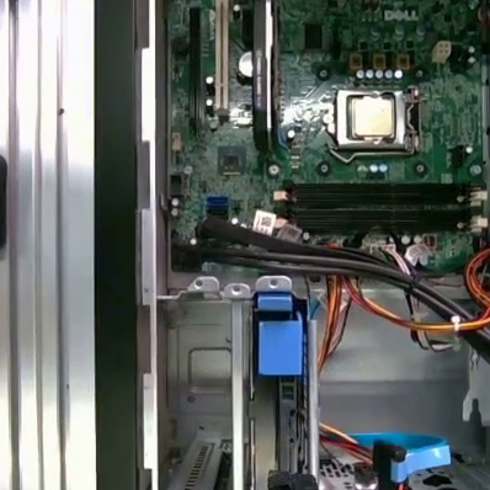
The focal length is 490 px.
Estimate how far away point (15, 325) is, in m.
0.397
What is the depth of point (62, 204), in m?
0.398
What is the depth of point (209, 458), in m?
0.341
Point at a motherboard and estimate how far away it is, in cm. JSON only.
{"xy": [328, 123], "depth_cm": 37.9}
